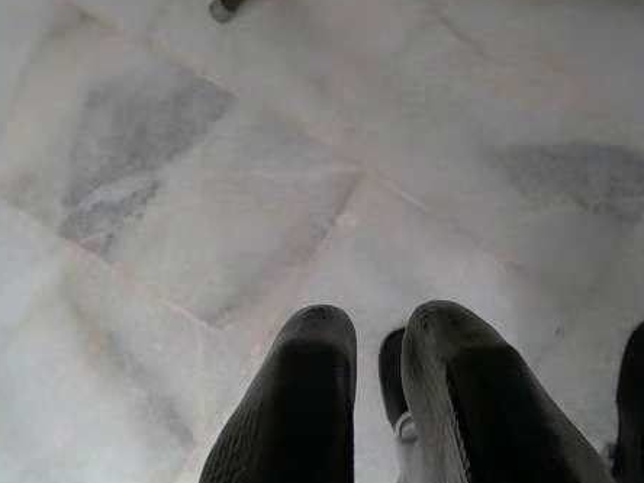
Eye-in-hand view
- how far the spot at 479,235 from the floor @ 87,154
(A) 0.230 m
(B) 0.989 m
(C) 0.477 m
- C
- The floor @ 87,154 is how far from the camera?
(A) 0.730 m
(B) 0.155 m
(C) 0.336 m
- A
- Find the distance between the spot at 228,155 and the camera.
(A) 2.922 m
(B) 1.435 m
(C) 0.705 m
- C
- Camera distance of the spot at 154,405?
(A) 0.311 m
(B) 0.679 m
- B
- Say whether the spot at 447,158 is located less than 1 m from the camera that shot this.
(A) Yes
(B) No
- A
